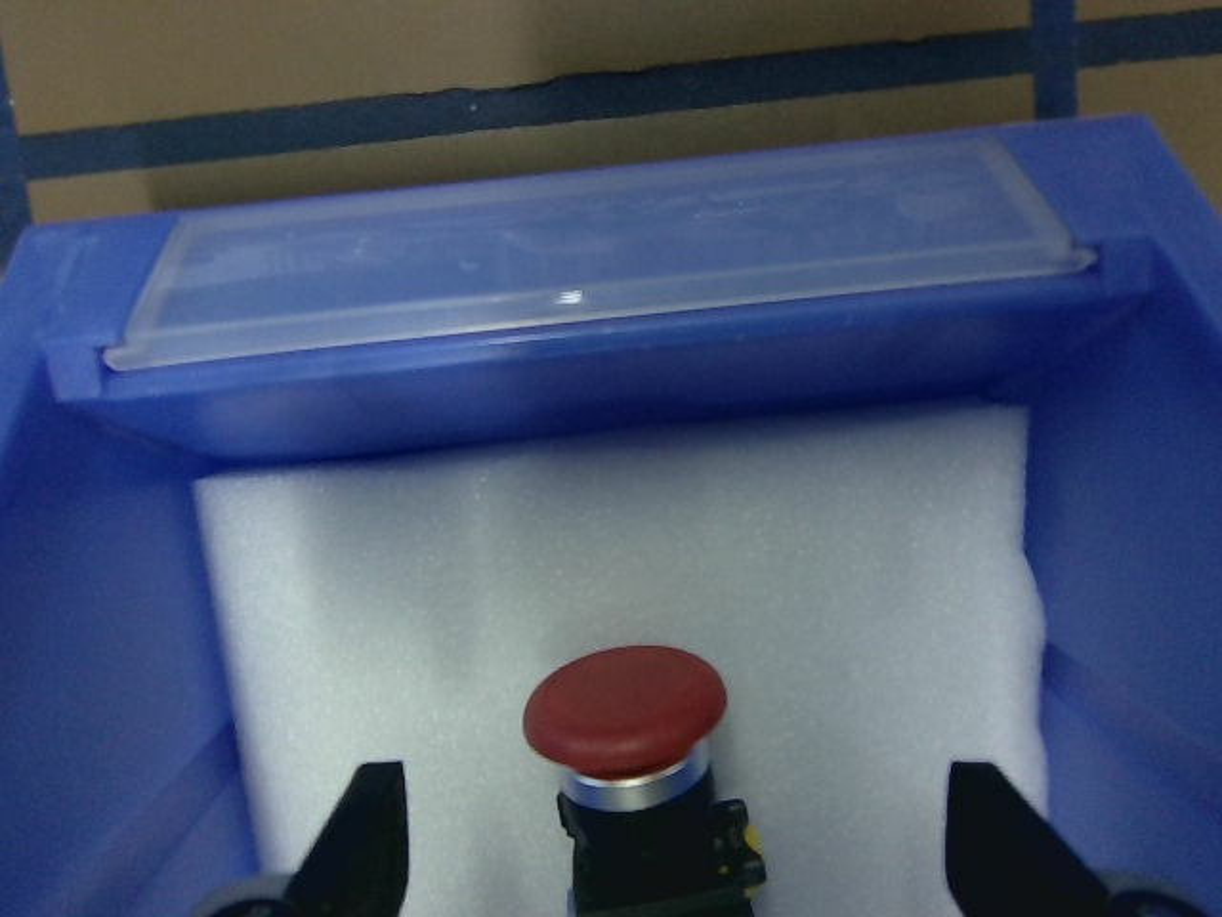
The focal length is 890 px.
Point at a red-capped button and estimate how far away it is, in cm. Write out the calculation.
Position in the image: (625, 711)
Endpoints: (526, 732), (724, 692)
Span in pixels = sqrt((724 - 526)^2 + (732 - 692)^2) = 202 px
Physical span: about 3.7 cm
Depth = focal length * physical span / span in pixels = 890 * 3.7 / 202 = 16.3 cm
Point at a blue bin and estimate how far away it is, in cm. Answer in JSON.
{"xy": [1033, 266], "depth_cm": 14.0}
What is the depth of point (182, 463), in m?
0.171
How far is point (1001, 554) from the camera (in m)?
0.183
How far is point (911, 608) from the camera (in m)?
0.185
